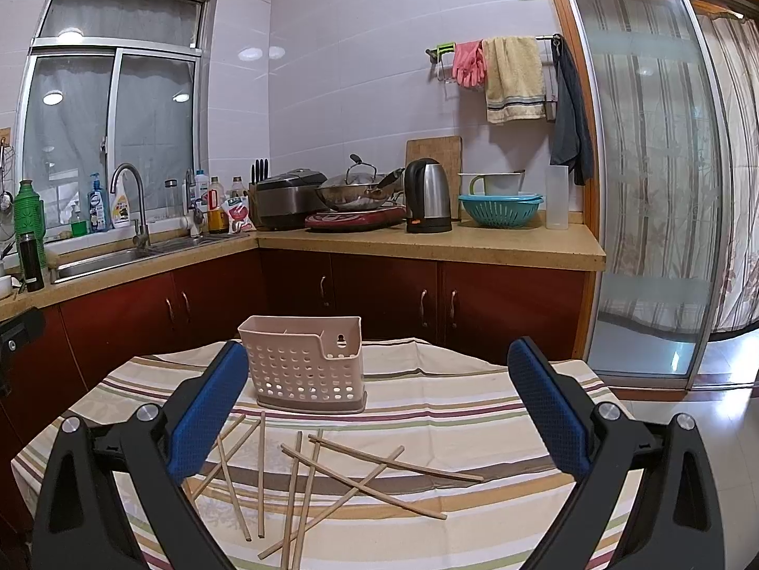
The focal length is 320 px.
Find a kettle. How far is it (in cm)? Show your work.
Location: (426, 194)
Edges: (405, 196), (449, 194)
Apparent size = sqrt((449 - 405)^2 + (196 - 194)^2) = 44 px
True size: about 14.2 cm
Depth = focal length * true size / apparent size = 320 * 14.2 / 44 = 103.3 cm
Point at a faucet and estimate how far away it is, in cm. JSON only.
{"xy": [141, 239], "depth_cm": 110.1}
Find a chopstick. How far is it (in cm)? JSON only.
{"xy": [286, 450], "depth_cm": 36.7}
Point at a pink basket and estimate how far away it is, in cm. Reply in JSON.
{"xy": [307, 364], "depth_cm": 44.4}
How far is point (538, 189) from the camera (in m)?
1.129
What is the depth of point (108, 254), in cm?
101.5
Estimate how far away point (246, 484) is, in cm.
30.6
